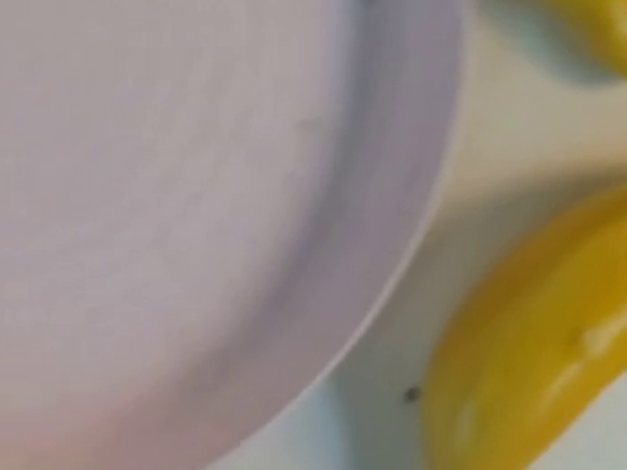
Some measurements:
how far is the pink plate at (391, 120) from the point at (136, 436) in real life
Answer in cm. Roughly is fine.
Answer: That's roughly 8 centimeters.
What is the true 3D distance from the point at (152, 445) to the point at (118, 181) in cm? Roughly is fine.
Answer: Just about 5 centimeters.
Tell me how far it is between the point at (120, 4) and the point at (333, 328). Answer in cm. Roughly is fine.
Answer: Estimated: 8 centimeters.
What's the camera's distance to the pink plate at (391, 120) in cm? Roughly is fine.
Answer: I'd say 22 centimeters.
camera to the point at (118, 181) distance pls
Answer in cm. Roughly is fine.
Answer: Somewhere near 22 centimeters.
